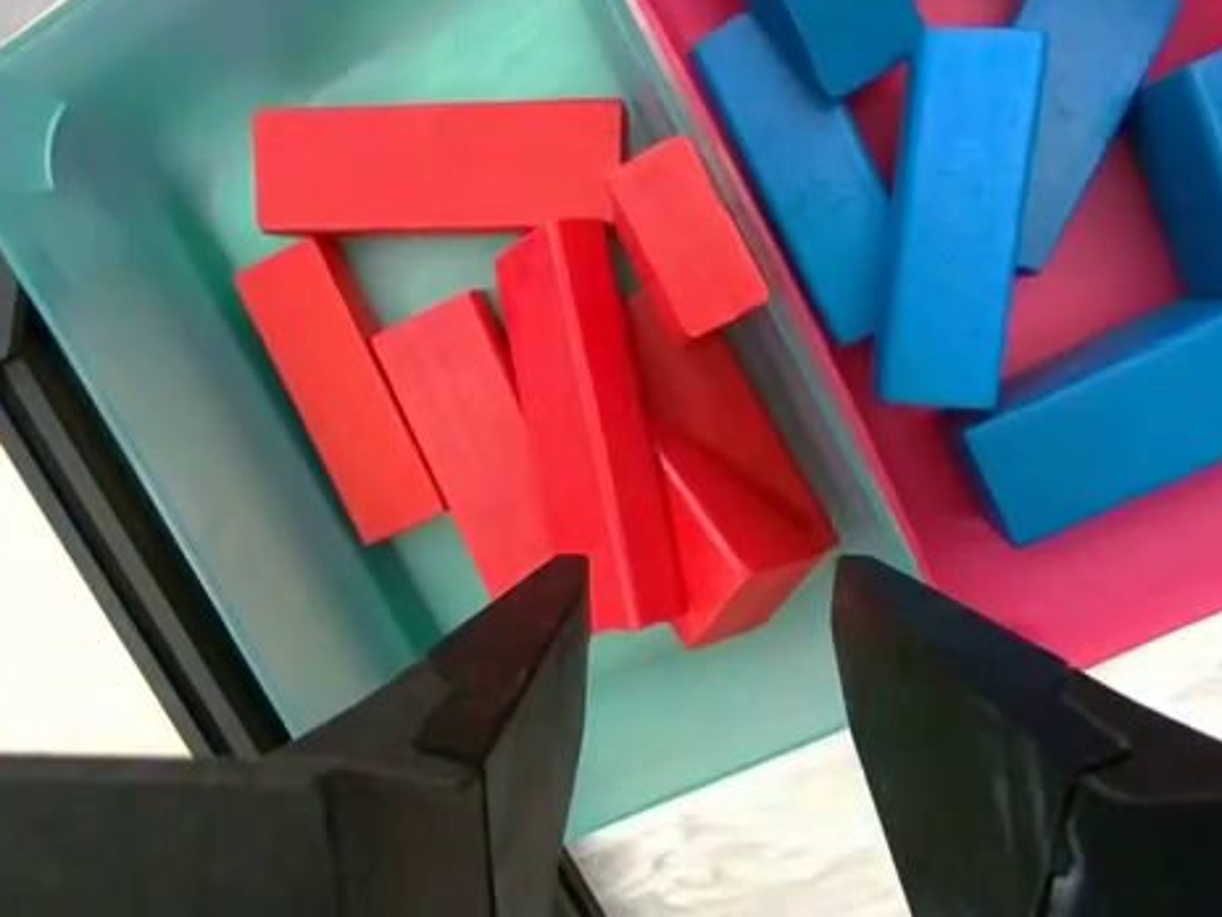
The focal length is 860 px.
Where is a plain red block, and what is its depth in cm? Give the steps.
Location: (567, 333)
Opposite edges: (545, 227), (629, 627)
Size in the image = √((629 − 545)² + (627 − 227)²) = 409 px
True size ≈ 8.5 cm
Depth = focal length × true size ÷ size in the image = 860 × 8.5 ÷ 409 = 17.9 cm
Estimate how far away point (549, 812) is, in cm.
8.3
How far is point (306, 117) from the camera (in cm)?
20.3
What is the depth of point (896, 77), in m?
0.198
